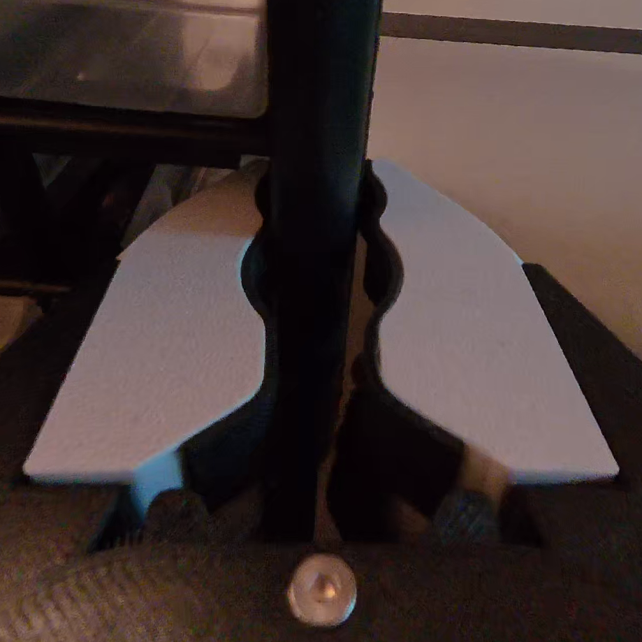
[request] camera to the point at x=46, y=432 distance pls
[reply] 7.2cm.
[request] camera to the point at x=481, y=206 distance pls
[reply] 26.0cm.
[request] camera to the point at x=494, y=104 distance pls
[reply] 32.0cm.
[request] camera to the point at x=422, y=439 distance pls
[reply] 7.3cm.
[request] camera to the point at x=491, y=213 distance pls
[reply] 25.7cm.
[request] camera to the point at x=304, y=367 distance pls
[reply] 12.7cm.
